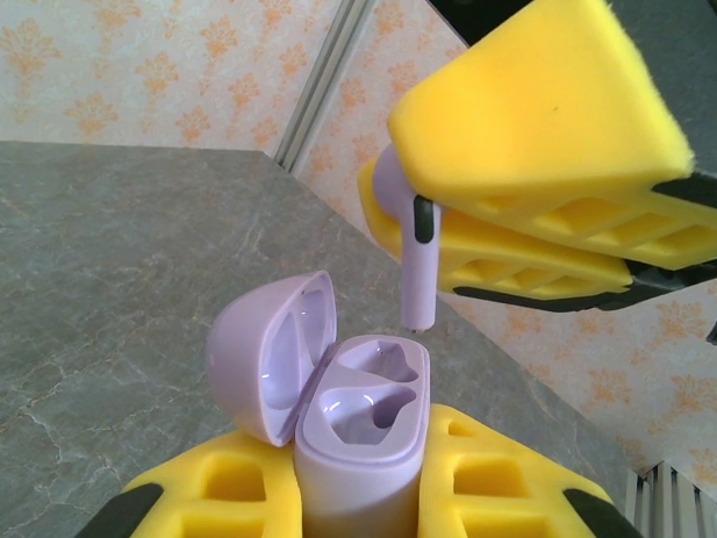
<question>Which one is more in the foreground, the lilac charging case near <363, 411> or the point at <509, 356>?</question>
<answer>In this photo, of the lilac charging case near <363, 411> and the point at <509, 356>, the one closer to the camera is the lilac charging case near <363, 411>.</answer>
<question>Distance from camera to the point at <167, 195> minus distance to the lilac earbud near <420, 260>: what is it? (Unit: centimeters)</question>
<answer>The distance from the camera to the point at <167, 195> exceeds that to the lilac earbud near <420, 260> by 46.3 cm.</answer>
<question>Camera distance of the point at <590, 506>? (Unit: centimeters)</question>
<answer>The range from the camera to the point at <590, 506> is 5.8 cm.</answer>
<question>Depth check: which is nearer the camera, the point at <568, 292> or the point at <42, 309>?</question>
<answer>Looking at the point at <568, 292> and the point at <42, 309>, what sits nearer the lens is the point at <568, 292>.</answer>
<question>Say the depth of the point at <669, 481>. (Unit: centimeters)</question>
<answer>The scene depth at the point at <669, 481> is 56.0 cm.</answer>
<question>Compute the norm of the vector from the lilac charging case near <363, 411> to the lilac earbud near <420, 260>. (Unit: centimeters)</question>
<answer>The actual distance between the lilac charging case near <363, 411> and the lilac earbud near <420, 260> is close to 2.8 cm.</answer>
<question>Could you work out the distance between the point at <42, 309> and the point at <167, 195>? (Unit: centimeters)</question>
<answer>The straight-line distance between the point at <42, 309> and the point at <167, 195> is 23.4 cm.</answer>
